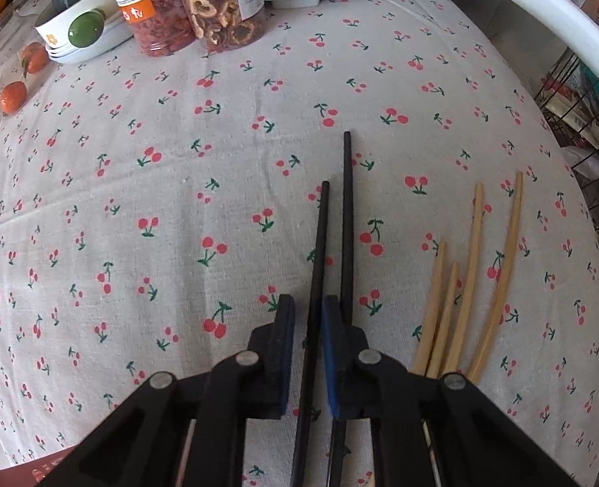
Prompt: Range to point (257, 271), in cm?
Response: 13.1 centimeters

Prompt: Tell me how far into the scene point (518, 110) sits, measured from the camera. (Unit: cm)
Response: 15.0 centimeters

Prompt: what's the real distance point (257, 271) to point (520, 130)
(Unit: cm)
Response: 20.6 centimeters

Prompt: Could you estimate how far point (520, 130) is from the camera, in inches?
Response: 5.7 inches

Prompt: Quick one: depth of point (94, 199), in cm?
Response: 14.2 centimeters

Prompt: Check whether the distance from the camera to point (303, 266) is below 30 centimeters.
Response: Yes

